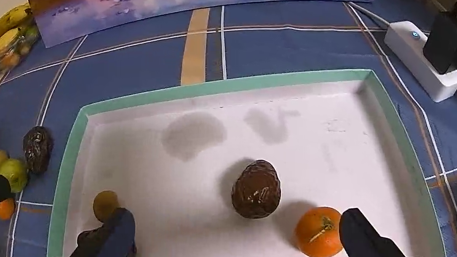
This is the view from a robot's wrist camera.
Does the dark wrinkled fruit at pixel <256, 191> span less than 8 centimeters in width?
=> yep
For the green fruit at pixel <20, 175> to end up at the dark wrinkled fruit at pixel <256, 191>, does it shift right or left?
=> right
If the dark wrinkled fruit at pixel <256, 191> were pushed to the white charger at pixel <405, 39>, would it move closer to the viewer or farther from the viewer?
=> farther
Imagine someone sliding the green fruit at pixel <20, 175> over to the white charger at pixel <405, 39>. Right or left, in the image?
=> right
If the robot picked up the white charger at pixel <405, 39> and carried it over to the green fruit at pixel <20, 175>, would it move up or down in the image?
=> down
